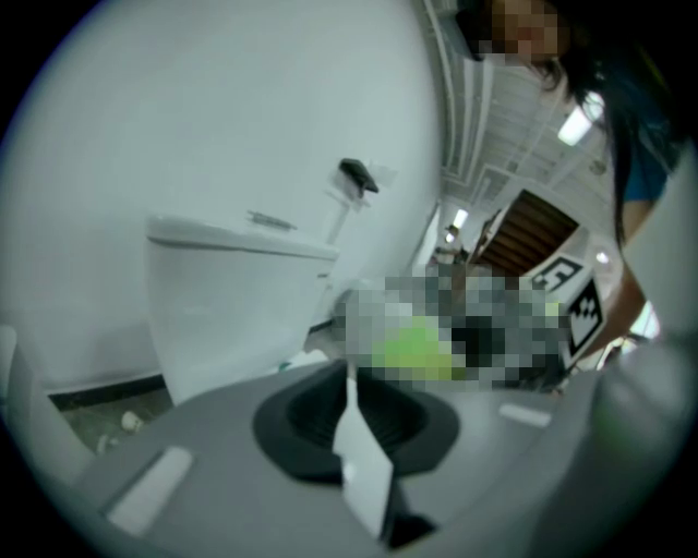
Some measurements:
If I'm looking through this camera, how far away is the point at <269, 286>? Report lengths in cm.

24.9 centimetres.

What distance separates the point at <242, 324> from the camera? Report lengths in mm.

231 millimetres.

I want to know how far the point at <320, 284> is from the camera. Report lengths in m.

0.387 metres.

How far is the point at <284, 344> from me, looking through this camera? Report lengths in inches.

14.4 inches.

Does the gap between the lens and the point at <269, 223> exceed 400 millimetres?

No.

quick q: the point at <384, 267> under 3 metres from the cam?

Yes.

